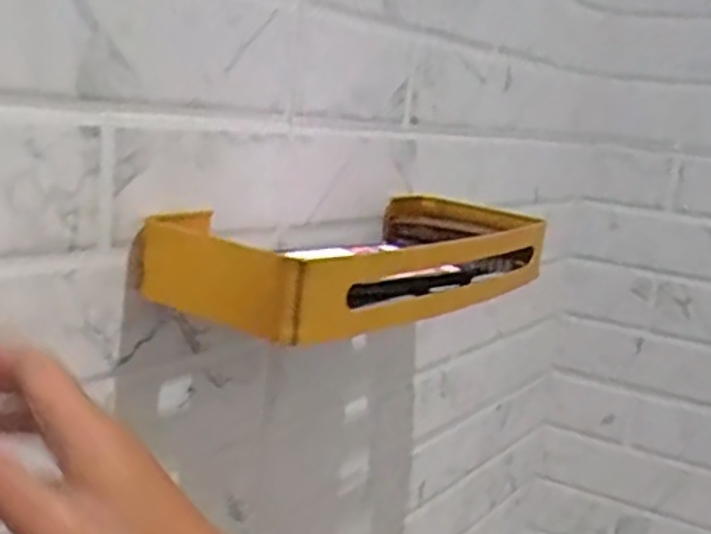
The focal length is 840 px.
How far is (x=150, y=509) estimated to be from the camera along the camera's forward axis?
0.321 m

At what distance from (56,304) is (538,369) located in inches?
31.47

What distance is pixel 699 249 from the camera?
1.007m

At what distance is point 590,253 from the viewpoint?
106.0 centimetres

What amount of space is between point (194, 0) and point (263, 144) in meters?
0.105

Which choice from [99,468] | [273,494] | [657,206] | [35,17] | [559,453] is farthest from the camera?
[559,453]

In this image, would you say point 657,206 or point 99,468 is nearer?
point 99,468

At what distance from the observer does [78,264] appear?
0.436 meters

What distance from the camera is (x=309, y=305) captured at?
42.0 cm

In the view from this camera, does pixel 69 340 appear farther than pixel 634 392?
No

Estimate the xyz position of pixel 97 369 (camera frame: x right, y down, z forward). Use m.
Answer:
(-0.142, 0.056, 0.459)

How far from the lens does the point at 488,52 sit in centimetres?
77.4

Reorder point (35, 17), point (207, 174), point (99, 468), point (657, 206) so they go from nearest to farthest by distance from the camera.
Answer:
point (99, 468)
point (35, 17)
point (207, 174)
point (657, 206)

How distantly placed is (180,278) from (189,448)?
0.152 metres

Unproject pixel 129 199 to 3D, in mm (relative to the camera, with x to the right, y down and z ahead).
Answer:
(-124, -37, 459)

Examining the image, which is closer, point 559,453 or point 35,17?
point 35,17

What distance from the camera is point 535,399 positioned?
3.647 feet

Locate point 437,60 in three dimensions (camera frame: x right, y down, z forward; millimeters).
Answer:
(68, -169, 693)

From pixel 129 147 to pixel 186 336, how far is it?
0.125m

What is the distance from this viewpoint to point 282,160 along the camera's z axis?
562 millimetres

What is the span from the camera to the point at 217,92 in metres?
0.502

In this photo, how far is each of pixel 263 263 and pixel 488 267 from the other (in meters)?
0.252

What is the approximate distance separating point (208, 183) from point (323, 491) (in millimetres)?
298
